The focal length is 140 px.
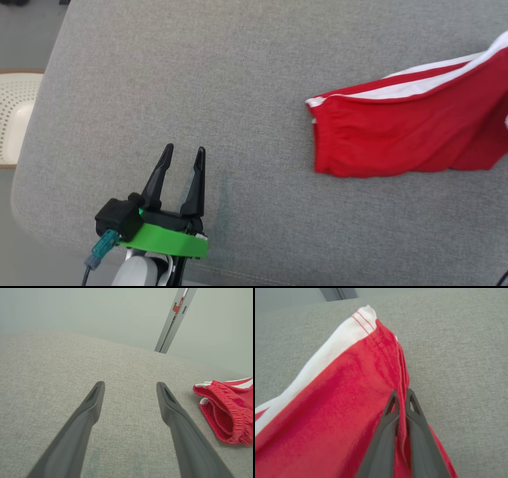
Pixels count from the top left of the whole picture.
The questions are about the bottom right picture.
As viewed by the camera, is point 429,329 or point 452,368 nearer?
point 452,368

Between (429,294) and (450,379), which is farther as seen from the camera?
(429,294)

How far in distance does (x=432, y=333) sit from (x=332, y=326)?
133 millimetres

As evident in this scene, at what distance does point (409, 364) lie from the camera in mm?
158

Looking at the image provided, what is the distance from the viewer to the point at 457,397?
138 millimetres

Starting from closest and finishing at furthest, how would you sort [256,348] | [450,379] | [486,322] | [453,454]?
1. [453,454]
2. [450,379]
3. [486,322]
4. [256,348]

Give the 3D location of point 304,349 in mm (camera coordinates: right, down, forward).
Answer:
(-96, -42, 187)

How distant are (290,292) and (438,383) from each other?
58.9cm

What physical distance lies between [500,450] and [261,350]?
0.294m

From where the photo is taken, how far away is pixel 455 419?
0.431 feet

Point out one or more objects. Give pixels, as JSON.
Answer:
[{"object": "red shorts", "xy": [327, 403]}]

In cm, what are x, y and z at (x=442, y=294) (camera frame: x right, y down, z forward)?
(9.0, -13.3, 20.1)

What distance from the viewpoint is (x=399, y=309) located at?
0.197 metres

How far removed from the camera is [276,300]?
51.9 centimetres

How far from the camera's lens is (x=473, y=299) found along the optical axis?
188 millimetres

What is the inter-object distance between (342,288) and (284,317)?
12.97 inches

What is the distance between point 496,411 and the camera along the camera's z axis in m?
0.128

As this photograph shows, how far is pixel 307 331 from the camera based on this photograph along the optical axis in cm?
20.1
